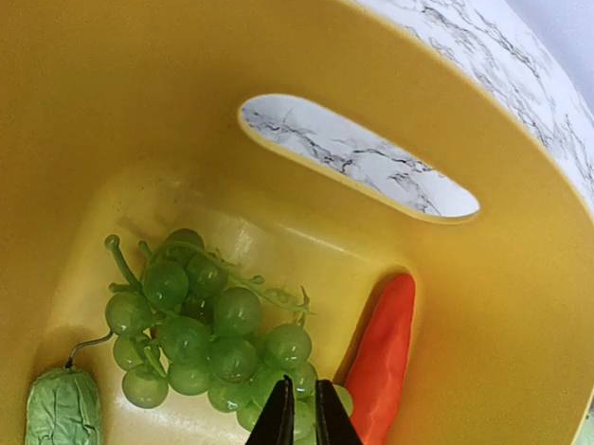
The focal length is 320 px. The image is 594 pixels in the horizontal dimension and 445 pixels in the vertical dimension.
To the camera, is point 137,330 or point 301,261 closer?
point 137,330

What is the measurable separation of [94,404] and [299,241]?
0.128 metres

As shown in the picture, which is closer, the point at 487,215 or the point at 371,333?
the point at 487,215

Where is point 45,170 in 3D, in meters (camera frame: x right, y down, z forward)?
(-0.073, -0.015, 0.073)

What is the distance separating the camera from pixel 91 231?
0.124 m

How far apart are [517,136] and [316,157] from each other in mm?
118

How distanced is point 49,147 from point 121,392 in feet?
0.408

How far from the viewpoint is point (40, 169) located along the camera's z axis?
6.9cm

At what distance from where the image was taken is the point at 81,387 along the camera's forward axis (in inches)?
4.11

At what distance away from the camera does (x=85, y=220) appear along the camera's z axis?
0.390 feet

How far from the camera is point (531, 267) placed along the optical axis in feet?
0.316

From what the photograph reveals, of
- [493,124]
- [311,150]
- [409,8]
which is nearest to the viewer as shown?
[493,124]

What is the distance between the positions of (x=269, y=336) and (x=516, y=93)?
0.287 m

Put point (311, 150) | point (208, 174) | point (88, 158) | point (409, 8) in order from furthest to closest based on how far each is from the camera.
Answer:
point (409, 8)
point (311, 150)
point (208, 174)
point (88, 158)

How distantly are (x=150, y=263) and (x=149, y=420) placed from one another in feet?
0.289

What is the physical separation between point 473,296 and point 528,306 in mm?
32

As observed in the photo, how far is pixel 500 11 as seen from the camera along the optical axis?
233mm

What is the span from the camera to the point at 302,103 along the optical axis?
0.166 metres

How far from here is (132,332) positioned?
104 mm

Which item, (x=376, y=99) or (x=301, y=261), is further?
(x=301, y=261)

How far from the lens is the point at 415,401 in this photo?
0.150 m

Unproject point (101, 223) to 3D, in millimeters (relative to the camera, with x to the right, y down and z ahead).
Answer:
(-89, 0, 128)

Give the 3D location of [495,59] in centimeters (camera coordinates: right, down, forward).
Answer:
(17.5, -14.6, 22.1)
